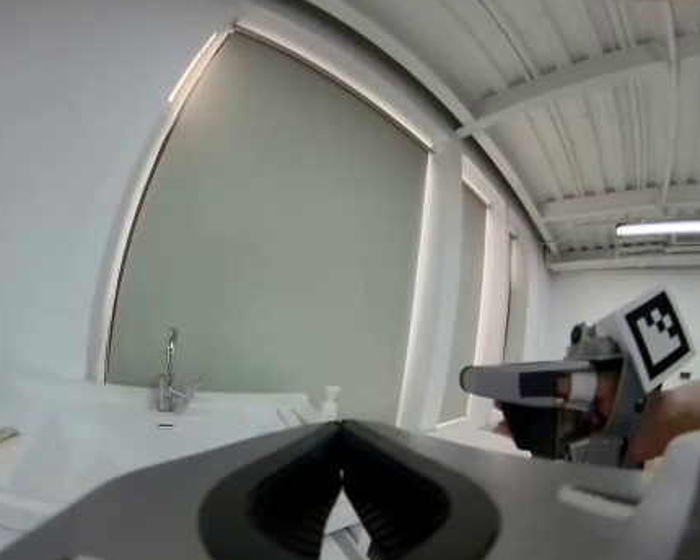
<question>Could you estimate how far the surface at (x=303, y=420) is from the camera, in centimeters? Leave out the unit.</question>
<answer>73.5</answer>
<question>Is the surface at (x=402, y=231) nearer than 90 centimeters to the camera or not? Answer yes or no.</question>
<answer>no</answer>
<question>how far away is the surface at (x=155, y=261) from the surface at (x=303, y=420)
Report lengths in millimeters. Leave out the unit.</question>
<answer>770</answer>
